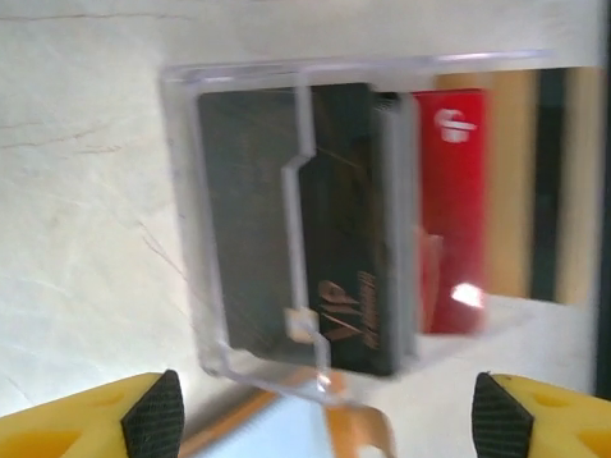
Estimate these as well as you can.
Q1. Which thirds line would the red card near (449, 210) have to cross the centre of the frame to reach: left or right?
A1. left

Q2. If a caption for this image read 'the black card near (344, 223) is on the left, the red card near (449, 210) is on the right', would the caption contain an error?
A2. no

